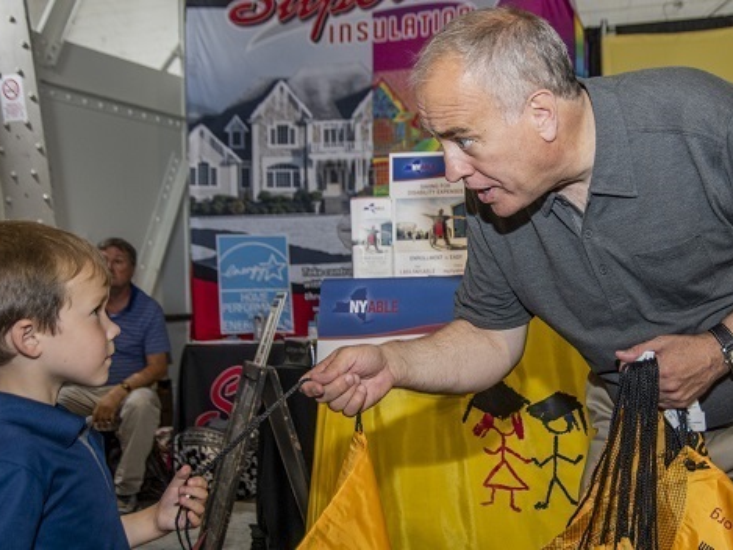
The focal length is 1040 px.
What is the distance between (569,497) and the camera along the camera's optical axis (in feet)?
11.1

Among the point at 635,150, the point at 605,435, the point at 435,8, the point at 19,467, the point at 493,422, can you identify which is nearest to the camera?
the point at 19,467

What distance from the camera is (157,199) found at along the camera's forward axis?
7795 millimetres

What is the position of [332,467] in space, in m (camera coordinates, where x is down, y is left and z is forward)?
(0.63, 0.11, 3.39)

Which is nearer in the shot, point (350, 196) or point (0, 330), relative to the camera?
point (0, 330)

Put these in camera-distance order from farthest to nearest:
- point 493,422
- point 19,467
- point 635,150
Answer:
point 493,422
point 635,150
point 19,467

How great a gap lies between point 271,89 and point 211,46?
0.56 m

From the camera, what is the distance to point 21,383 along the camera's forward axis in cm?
188

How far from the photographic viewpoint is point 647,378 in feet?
6.08

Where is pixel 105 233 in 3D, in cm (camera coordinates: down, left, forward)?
(-29, 183, 728)

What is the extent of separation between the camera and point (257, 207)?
7.25 m

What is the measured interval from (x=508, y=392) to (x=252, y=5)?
4.67 m

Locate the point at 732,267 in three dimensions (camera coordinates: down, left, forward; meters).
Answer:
(-0.01, -0.72, 2.03)

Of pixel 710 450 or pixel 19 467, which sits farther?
pixel 710 450

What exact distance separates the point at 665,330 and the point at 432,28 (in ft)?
16.6

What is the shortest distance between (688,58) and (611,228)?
4.44 metres

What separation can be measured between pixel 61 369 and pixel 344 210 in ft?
17.5

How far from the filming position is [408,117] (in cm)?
698

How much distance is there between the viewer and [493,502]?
11.3 feet

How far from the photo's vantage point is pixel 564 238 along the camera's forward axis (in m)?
2.10

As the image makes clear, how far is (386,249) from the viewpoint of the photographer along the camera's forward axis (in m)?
3.78

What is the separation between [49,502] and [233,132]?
5.80 m

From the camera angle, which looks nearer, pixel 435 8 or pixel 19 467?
pixel 19 467
